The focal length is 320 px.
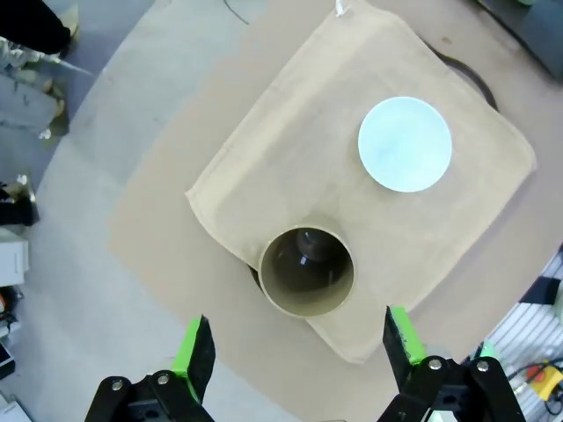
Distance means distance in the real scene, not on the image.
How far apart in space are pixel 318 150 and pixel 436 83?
0.19m

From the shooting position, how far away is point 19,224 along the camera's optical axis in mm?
1520

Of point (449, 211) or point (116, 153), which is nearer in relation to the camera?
point (449, 211)

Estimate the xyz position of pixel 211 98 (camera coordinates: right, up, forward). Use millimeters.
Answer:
(-101, 172, 438)

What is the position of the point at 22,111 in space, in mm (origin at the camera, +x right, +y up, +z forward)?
(-1275, 515, 1144)

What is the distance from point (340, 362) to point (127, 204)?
421 millimetres

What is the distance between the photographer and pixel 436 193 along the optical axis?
39.2 cm

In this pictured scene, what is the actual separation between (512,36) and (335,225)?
16.61 inches

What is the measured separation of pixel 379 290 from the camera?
0.41 m

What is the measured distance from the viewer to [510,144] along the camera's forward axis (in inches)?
13.95

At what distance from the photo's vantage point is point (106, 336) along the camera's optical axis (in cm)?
153.5

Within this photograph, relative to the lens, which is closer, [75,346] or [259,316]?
[259,316]

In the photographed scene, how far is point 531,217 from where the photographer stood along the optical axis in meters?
0.38

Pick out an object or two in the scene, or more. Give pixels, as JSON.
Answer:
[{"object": "tan cup", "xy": [307, 281]}]

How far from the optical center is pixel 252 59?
0.42 meters

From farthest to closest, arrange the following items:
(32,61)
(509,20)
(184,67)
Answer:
(32,61) > (184,67) > (509,20)

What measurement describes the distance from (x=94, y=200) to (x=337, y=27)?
152.7 centimetres

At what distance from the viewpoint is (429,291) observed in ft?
1.28
